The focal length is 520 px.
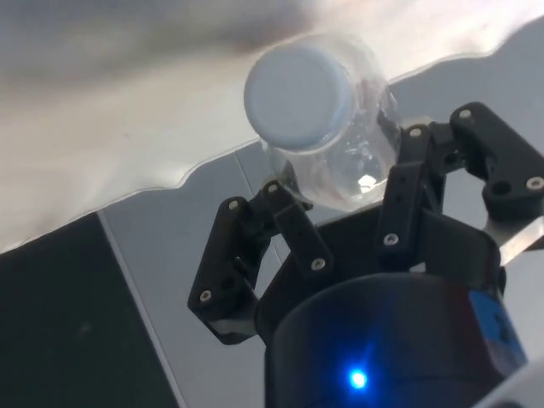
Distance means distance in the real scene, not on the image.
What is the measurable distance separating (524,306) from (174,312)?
82.7cm

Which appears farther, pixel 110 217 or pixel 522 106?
pixel 110 217

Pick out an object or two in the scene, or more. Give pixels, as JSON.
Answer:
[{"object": "cap", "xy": [296, 95]}]

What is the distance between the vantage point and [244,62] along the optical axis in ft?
0.91

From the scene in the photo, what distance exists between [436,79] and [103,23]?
110.8cm

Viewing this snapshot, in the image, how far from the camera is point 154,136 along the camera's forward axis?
375 millimetres

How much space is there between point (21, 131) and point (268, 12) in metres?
0.13

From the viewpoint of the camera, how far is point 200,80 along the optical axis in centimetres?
27.7

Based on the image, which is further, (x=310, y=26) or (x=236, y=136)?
(x=236, y=136)

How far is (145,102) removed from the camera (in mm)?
279

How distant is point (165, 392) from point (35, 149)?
3.763 ft

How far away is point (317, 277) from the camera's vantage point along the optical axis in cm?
13.7

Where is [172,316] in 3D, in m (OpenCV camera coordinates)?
(-0.255, 0.289, 1.341)

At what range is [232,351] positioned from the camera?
1.32 m

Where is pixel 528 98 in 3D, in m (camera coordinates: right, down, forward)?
(0.555, -0.228, 1.139)

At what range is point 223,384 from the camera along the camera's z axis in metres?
1.33

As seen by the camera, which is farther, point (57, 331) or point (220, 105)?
point (57, 331)

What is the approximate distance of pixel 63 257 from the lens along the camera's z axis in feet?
3.84
